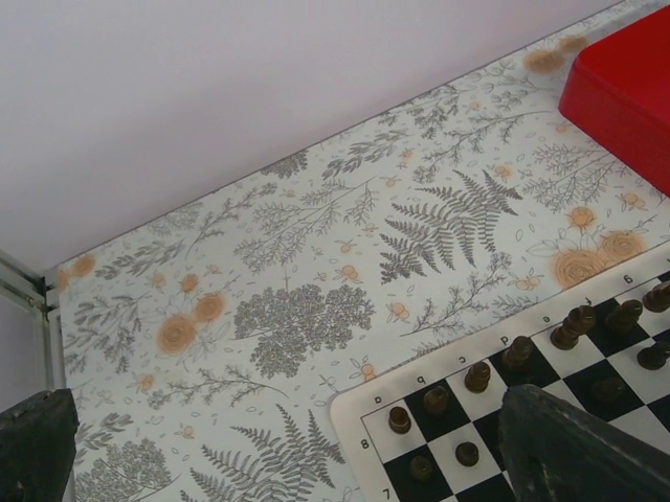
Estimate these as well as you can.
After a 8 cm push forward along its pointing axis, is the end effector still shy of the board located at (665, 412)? yes
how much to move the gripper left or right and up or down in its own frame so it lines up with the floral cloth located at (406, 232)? right by 11.8 cm; down by 9.7 cm
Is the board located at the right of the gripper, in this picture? yes
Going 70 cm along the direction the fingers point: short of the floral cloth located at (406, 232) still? no
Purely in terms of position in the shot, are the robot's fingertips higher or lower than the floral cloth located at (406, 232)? lower
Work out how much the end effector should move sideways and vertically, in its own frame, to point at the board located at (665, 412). right by 26.5 cm; down by 16.2 cm
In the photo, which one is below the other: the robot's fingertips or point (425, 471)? point (425, 471)
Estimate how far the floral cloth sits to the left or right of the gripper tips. right by 11.8 cm
